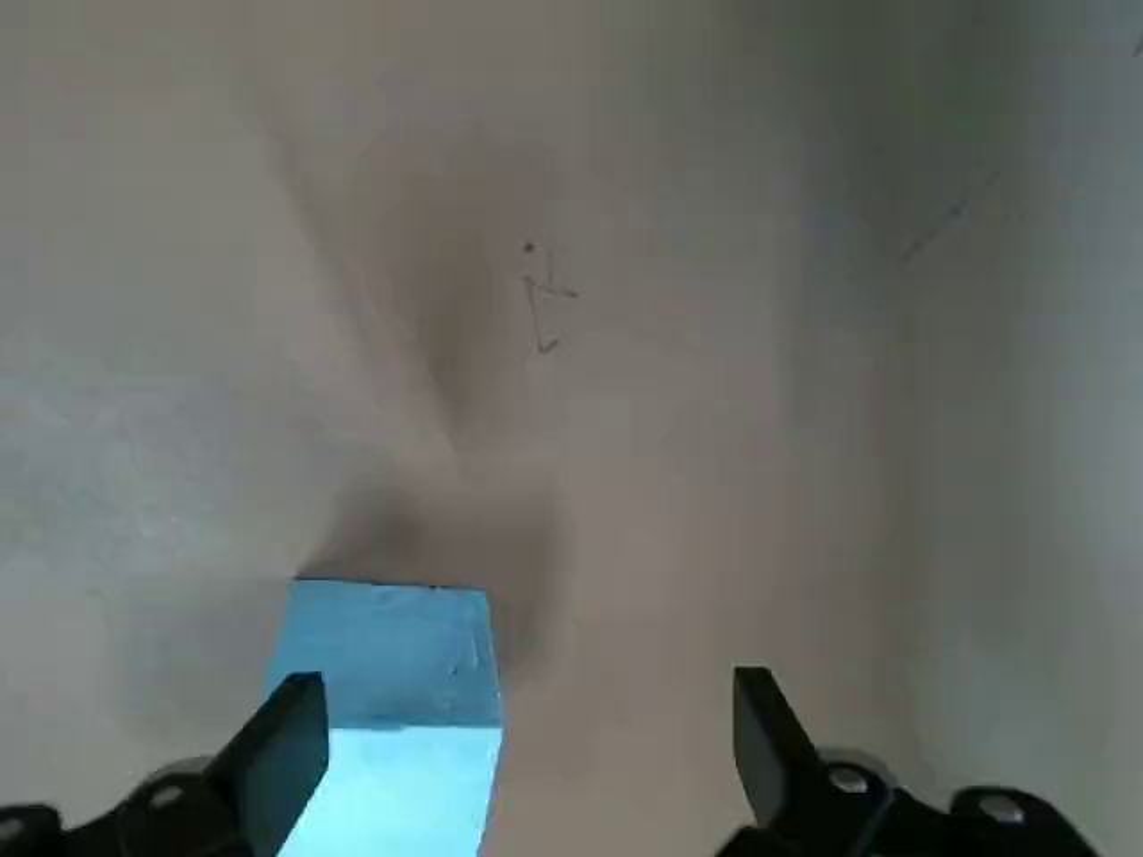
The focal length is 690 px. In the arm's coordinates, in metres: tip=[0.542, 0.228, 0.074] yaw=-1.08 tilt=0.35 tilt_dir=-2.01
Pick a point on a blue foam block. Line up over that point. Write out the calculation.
Blue foam block: pixel (402, 652)
Where the gripper would land: (499, 520)
Error right in the image ≈ -0.032 m
Error up in the image ≈ -0.022 m
Image right, in the arm's axes = (cos(yaw), sin(yaw)) = (cos(-1.08), sin(-1.08)) = (0.471, -0.882)
Image up, in the arm's axes = (-sin(yaw), cos(yaw)) = (0.882, 0.471)
Move = error right · image right + error up · image up = -0.032 · (0.471, -0.882) + (-0.022) · (0.882, 0.471) = (-0.034, 0.018) m
Target = tip + move = (0.542, 0.228) + (-0.034, 0.018) = (0.508, 0.246) m
Length of the move = √((-0.034)² + 0.018²) = 0.038 m
Lined up before moving (within 0.02 m)? 0.038 ≥ 0.02, so no
